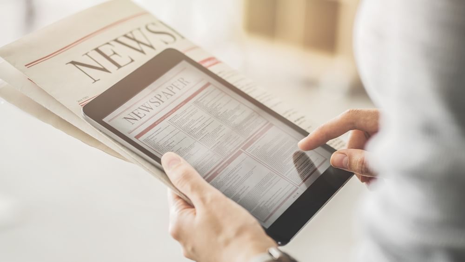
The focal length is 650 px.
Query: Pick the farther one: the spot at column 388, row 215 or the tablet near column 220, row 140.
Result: tablet near column 220, row 140
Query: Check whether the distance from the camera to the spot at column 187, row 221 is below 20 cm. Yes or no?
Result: No.
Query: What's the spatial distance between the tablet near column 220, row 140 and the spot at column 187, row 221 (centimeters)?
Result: 7.7
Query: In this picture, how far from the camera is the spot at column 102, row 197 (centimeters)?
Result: 54.5
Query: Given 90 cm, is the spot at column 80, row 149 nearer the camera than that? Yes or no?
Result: Yes.
